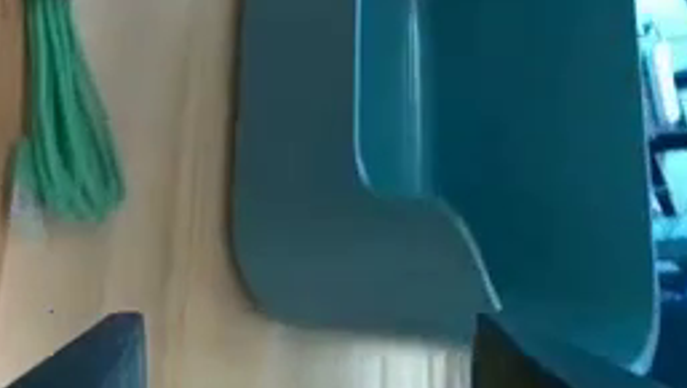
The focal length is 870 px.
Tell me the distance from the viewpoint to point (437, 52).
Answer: 51.1cm
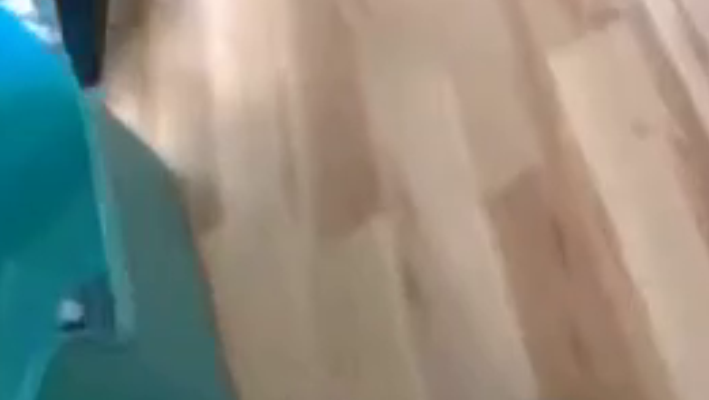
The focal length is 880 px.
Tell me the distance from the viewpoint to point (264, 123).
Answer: 47.6cm
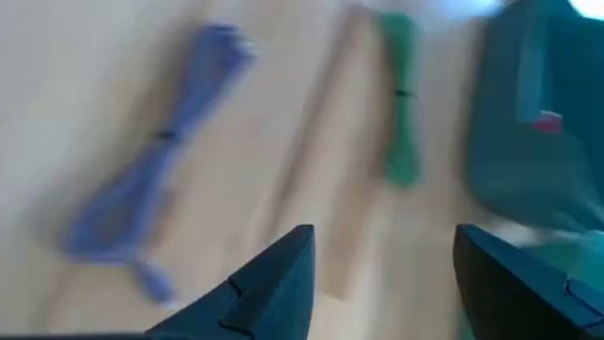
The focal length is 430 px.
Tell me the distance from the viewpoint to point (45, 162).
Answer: 21.7cm
